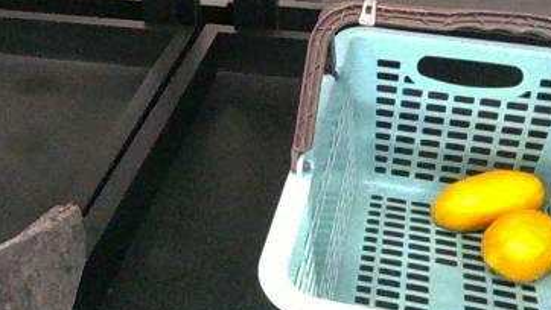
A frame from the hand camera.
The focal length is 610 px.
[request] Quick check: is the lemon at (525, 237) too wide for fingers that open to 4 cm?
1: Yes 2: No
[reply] 1: Yes
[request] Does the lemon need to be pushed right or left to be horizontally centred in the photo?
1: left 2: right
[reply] 1: left
